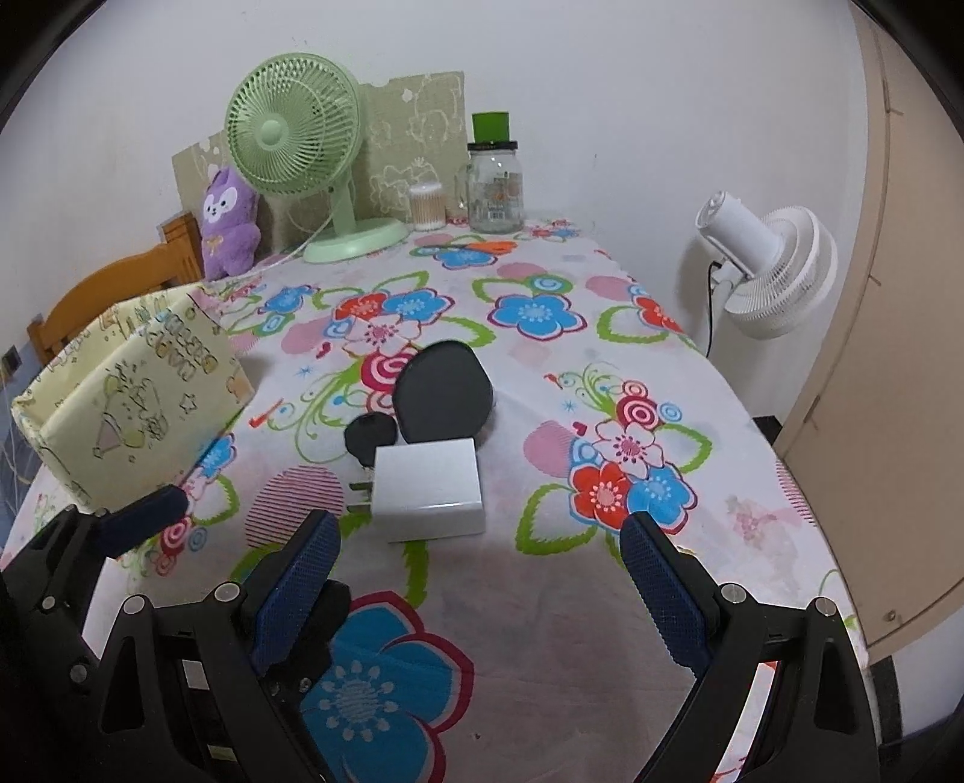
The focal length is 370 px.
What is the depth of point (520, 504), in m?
0.167
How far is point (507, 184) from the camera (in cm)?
44.8
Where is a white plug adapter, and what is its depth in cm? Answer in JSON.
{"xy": [429, 489], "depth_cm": 14.8}
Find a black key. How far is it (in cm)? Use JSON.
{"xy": [367, 436], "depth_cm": 20.2}
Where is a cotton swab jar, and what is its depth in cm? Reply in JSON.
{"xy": [429, 206], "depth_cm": 51.8}
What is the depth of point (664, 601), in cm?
7.7
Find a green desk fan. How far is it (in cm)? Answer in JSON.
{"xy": [296, 128], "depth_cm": 30.5}
